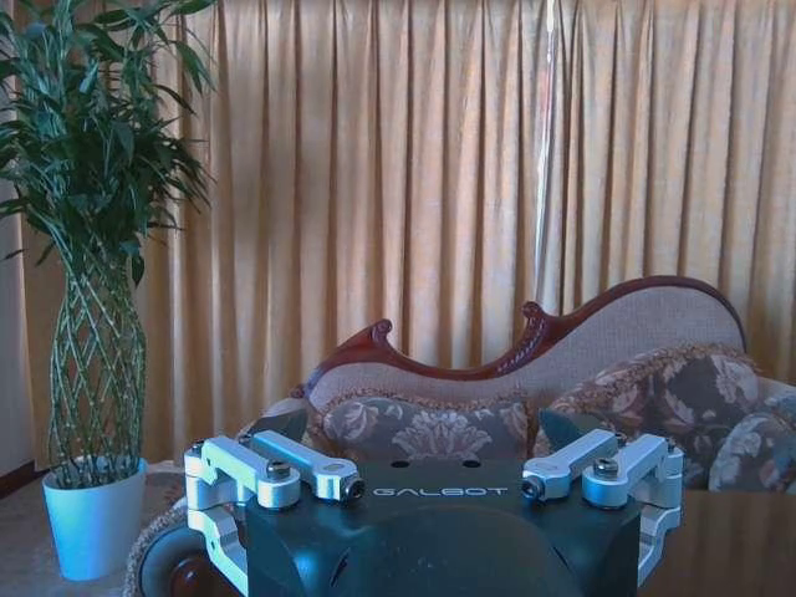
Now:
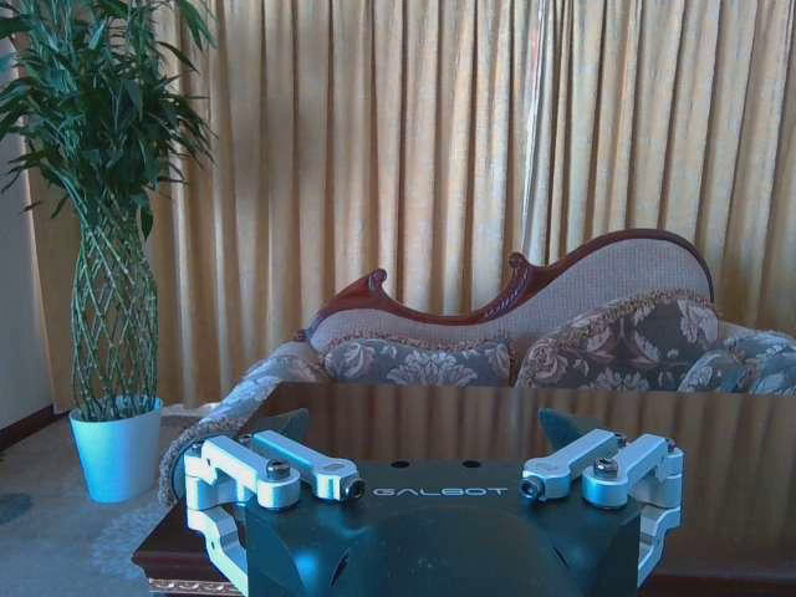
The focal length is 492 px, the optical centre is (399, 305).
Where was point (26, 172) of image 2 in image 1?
[17, 219]
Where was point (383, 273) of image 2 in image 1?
[388, 323]
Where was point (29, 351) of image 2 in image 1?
[10, 404]
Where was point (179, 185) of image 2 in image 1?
[175, 231]
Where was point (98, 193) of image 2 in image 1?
[86, 240]
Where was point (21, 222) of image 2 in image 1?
[9, 272]
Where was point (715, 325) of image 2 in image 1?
[755, 383]
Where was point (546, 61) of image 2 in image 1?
[556, 103]
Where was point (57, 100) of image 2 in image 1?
[42, 143]
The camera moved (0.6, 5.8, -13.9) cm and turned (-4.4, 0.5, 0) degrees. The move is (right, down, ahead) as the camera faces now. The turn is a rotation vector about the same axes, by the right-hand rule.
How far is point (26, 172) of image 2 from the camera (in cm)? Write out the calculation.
Same point in image 1: (17, 219)
Lens distortion: small
With the camera's turn undone = (17, 219) rotated by (4.4, -0.5, 0) degrees = (4, 179)
Shift in x = 4 - 26 = -22 px
Pixels from centre = 4 - 399 = -395 px
Depth = (focal length * move right - pixels from centre * move ahead) / shift = (492 * 0.6 - (-395) * (-13.9)) / (-22) = (295.2 - 5490.5) / (-22) = -5195.3 / (-22) = 236.2 cm
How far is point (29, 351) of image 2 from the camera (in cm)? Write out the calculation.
Same point in image 1: (10, 404)
Lens distortion: small
With the camera's turn undone = (10, 404) rotated by (4.4, -0.5, 0) degrees = (8, 366)
Shift in x = 8 - 29 = -21 px
Pixels from centre = 8 - 399 = -391 px
Depth = (focal length * move right - pixels from centre * move ahead) / shift = (492 * 0.6 - (-391) * (-13.9)) / (-21) = (295.2 - 5434.9) / (-21) = -5139.7 / (-21) = 244.7 cm
